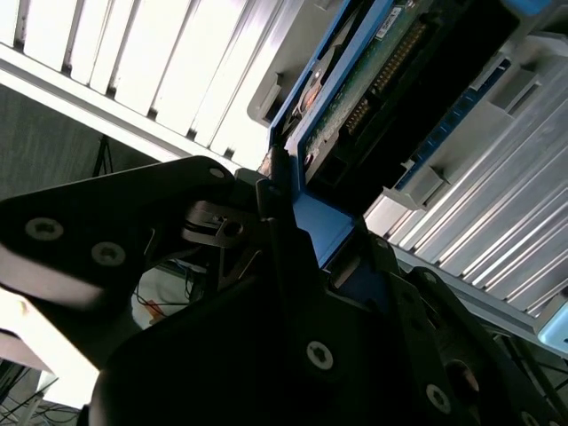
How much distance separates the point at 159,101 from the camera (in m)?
0.32

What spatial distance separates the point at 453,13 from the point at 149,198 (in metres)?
0.10

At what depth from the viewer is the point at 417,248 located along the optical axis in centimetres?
40.6

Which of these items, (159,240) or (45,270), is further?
(159,240)

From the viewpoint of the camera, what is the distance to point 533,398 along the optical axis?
0.284ft

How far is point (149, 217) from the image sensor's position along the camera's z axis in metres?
0.09

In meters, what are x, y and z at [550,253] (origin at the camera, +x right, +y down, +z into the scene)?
(0.314, 0.050, 0.408)

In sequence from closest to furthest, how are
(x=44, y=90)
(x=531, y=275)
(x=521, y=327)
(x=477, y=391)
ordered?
(x=477, y=391) < (x=44, y=90) < (x=531, y=275) < (x=521, y=327)

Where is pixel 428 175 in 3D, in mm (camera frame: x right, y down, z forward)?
(141, -35, 340)

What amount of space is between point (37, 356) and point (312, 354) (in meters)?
0.06

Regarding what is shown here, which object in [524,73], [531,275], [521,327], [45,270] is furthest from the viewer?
[521,327]

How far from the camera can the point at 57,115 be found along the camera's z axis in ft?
3.61

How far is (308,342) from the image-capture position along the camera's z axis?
0.220 feet

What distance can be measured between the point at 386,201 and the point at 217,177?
0.961 ft

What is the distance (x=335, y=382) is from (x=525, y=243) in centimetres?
43.2

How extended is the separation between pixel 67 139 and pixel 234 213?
4.167ft

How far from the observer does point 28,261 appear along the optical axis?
6.2 cm

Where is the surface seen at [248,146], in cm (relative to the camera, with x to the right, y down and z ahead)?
(-3.4, -6.2, 34.1)

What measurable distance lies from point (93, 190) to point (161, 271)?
132.1cm

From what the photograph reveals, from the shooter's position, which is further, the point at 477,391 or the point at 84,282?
the point at 477,391

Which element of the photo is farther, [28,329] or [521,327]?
[521,327]

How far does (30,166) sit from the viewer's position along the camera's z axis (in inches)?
47.45

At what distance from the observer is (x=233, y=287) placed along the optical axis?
7.9 cm
